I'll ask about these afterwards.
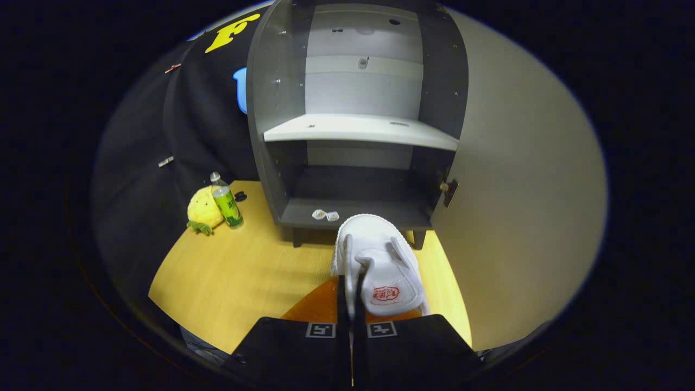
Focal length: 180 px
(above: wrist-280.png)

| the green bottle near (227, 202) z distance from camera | 425mm |
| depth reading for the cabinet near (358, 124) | 302mm |
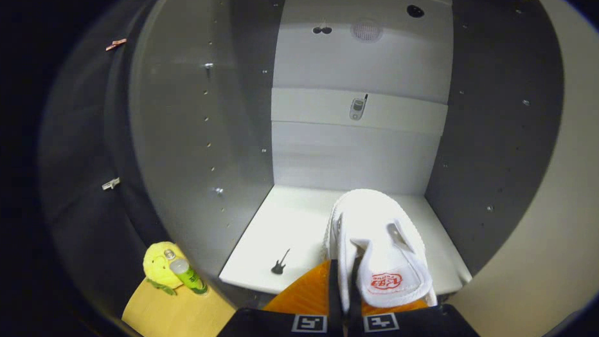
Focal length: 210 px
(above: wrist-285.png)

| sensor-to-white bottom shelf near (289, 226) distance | 337mm |
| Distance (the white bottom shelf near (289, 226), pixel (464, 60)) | 458mm |
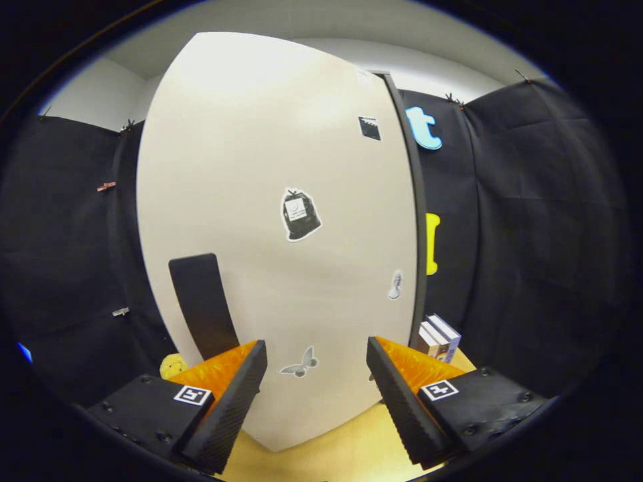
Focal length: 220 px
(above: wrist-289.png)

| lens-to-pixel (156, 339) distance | 756mm |
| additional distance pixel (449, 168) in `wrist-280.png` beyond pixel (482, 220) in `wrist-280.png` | 99mm |
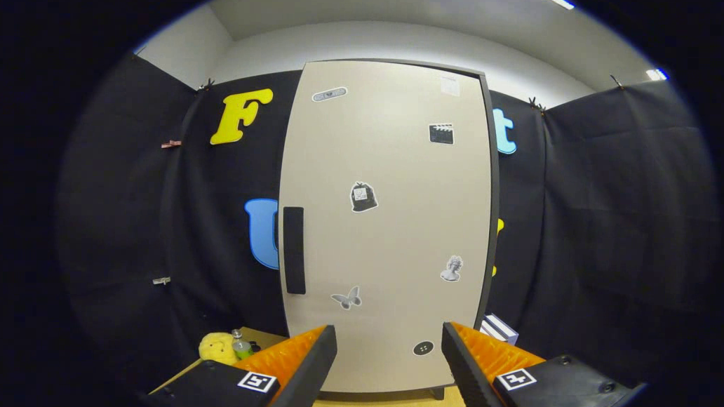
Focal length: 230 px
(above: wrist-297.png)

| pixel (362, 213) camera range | 306mm |
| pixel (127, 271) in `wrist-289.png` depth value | 727mm |
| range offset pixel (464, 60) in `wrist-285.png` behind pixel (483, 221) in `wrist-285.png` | 40mm |
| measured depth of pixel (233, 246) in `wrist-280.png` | 431mm |
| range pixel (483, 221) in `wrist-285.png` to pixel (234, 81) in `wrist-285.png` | 401mm |
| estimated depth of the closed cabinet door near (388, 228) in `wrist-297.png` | 307mm |
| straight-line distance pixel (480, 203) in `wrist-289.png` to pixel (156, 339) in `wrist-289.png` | 1817mm |
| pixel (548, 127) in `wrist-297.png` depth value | 898mm |
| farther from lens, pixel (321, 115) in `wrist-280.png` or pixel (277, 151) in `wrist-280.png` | Pixel (321, 115) in `wrist-280.png` |
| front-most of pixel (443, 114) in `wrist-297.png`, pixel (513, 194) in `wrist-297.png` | Pixel (443, 114) in `wrist-297.png` |
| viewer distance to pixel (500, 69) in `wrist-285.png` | 150mm |
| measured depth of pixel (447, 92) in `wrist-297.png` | 321mm |
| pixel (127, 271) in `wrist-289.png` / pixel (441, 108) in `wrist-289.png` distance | 1846mm |
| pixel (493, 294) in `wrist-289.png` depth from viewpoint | 823mm |
